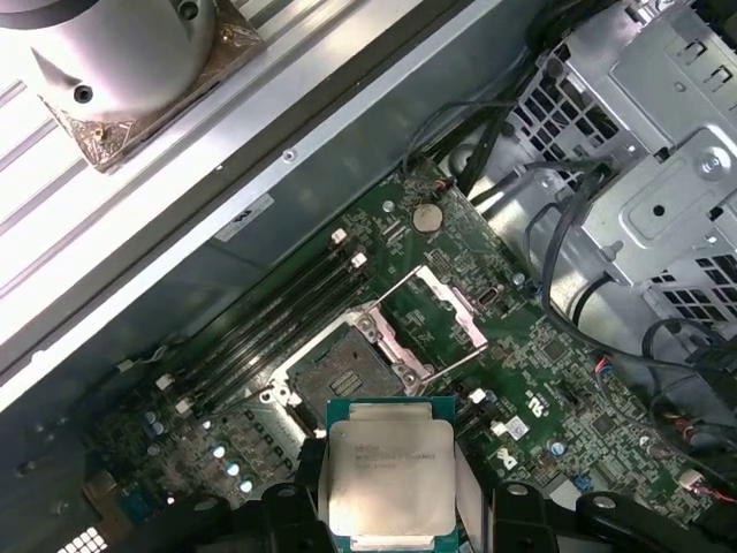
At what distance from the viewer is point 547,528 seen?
0.315ft

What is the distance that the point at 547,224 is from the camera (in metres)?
0.324

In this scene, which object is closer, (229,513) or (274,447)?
(229,513)

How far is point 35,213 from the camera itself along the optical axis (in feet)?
1.131

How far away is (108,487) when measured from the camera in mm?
280

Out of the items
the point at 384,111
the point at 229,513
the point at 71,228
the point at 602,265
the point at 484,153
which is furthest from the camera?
the point at 71,228

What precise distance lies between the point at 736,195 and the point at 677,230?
3.6cm

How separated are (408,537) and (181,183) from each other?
29.1cm

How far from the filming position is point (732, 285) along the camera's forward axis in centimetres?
24.8

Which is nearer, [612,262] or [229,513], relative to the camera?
[229,513]

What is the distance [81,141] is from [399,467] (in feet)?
1.091

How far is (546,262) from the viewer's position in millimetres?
263

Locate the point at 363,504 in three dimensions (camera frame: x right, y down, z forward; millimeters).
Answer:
(-1, 74, 152)

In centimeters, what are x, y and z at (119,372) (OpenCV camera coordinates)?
(-14.3, 5.3, 26.4)

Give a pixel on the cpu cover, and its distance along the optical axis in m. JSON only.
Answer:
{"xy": [434, 305], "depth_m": 0.309}

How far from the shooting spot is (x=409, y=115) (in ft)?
0.801

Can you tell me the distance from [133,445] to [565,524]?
0.957 feet

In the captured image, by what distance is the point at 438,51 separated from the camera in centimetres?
16.7
